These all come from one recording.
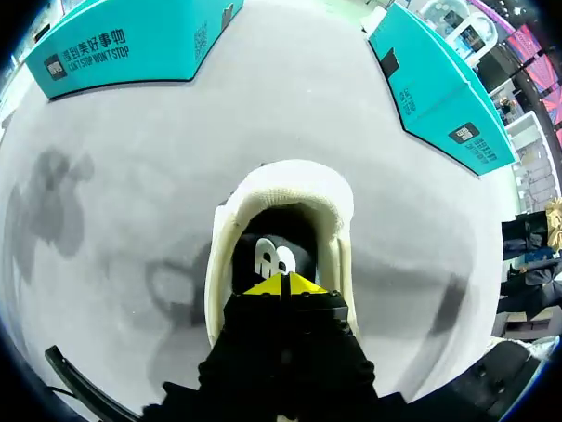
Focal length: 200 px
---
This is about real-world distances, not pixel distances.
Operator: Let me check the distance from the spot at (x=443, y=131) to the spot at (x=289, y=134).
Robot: 26.4 centimeters
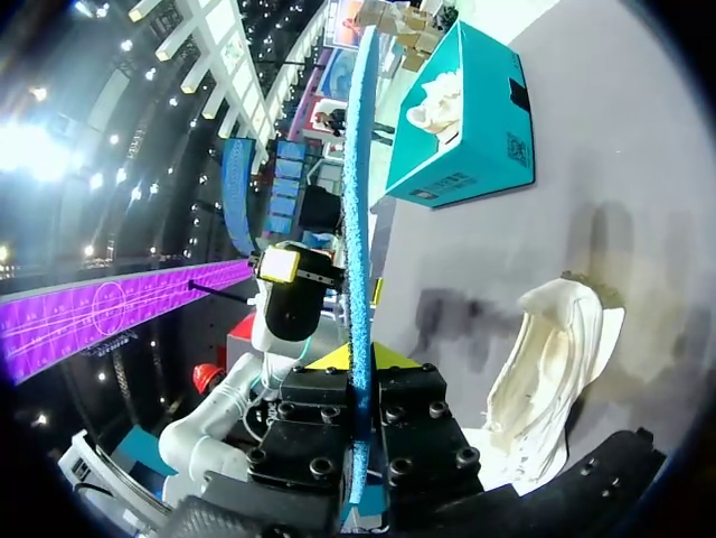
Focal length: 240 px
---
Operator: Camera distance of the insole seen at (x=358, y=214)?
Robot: 7.8 centimeters
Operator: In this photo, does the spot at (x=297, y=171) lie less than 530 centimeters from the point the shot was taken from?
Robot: No
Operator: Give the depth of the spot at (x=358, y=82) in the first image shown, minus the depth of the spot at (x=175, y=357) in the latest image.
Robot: -545.4 centimeters
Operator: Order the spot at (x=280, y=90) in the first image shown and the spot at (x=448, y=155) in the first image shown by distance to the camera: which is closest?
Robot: The spot at (x=280, y=90) in the first image shown
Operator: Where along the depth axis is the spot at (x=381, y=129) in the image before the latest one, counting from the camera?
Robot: 23.8 centimeters
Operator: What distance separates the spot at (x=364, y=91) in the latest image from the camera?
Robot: 7.3 centimeters
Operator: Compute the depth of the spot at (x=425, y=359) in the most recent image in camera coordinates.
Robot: 49.9 centimeters
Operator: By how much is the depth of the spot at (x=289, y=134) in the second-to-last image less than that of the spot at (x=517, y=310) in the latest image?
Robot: 7.5 centimeters
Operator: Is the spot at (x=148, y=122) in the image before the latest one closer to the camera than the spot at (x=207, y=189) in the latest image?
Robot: Yes
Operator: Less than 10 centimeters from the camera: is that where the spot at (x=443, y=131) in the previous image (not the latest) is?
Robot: No
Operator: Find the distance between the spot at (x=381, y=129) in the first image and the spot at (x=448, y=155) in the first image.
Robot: 20.4 centimeters
